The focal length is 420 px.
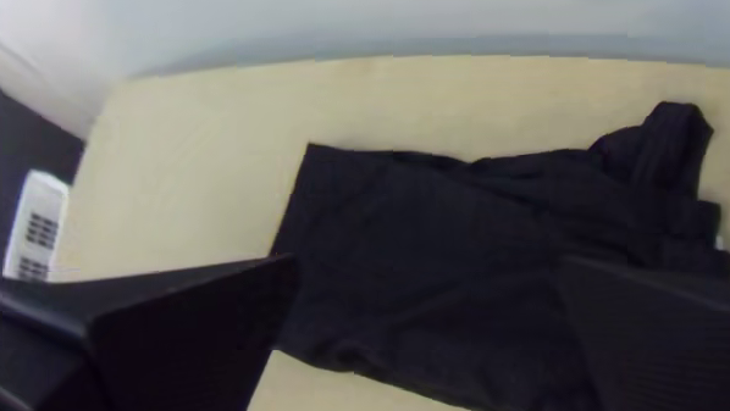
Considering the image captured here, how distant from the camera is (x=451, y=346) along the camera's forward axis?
265mm

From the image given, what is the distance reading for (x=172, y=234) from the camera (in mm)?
465

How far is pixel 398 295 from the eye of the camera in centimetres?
29.1

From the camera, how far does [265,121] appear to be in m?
0.444

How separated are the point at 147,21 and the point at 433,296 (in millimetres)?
524

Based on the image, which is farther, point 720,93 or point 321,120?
point 321,120

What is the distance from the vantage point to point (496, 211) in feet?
0.863

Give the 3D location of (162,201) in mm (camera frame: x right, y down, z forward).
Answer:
(-260, 1, 494)

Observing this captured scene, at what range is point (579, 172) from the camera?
24.2 cm

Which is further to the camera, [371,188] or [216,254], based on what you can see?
[216,254]

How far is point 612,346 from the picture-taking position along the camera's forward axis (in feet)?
0.244

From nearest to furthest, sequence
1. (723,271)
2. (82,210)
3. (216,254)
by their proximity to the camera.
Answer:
(723,271) < (216,254) < (82,210)

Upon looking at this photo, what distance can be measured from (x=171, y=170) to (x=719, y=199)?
579 mm

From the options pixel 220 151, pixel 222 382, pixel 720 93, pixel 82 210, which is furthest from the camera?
pixel 82 210

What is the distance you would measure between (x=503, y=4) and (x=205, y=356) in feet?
1.205

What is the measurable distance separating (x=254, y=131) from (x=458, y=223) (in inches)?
10.45

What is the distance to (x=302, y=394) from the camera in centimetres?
32.9

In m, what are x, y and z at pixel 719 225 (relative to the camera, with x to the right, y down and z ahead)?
(0.241, 0.021, 0.213)

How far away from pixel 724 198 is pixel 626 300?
25.1cm

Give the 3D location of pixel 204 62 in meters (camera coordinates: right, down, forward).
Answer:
(-0.245, -0.203, 0.567)

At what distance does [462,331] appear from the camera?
0.263 metres

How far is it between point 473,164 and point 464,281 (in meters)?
0.090

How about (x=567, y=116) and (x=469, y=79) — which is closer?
(x=567, y=116)
